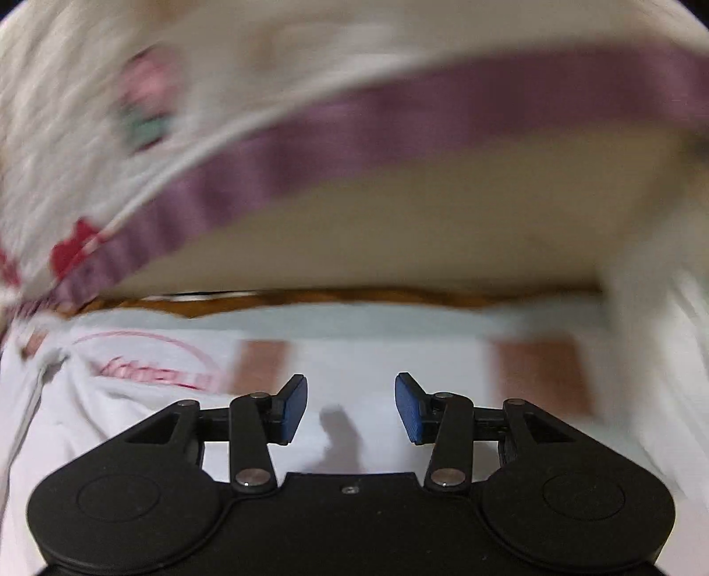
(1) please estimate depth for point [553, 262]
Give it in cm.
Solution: roughly 20.4 cm
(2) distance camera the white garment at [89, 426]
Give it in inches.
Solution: roughly 8.8 in
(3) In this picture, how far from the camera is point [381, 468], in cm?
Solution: roughly 17.4 cm
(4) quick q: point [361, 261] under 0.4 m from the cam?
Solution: yes
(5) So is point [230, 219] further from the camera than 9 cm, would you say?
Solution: yes
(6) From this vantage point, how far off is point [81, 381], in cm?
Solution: roughly 26.3 cm
